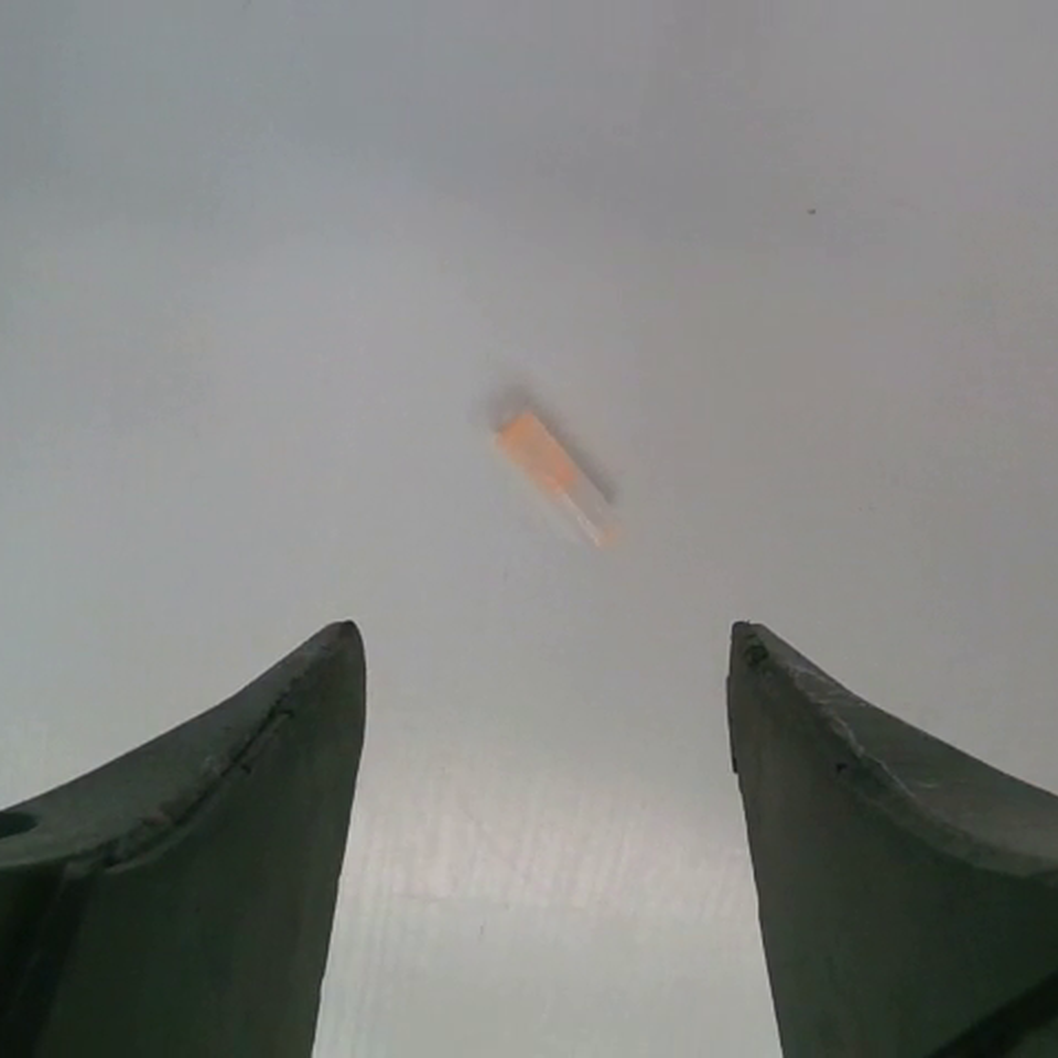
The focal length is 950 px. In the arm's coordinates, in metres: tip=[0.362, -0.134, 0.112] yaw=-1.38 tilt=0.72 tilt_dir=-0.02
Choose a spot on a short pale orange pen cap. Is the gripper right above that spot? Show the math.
Short pale orange pen cap: pixel (534, 450)
Going straight down, the gripper lands at: (479, 532)
Offset right in the image ~ 0.014 m
Offset up in the image ~ 0.022 m
Image right, in the arm's axes = (cos(yaw), sin(yaw)) = (cos(-1.38), sin(-1.38)) = (0.190, -0.982)
Image up, in the arm's axes = (-sin(yaw), cos(yaw)) = (0.982, 0.190)
Move = offset right * image right + offset up * image up = 0.014 * (0.190, -0.982) + 0.022 * (0.982, 0.190) = (0.024, -0.010) m
Target = tip + move = (0.362, -0.134) + (0.024, -0.010) = (0.386, -0.144) m
Length of the move = sqrt(0.024**2 + (-0.010)**2) = 0.026 m
Lined up (within 0.02 m)? 0.026 >= 0.02, so no
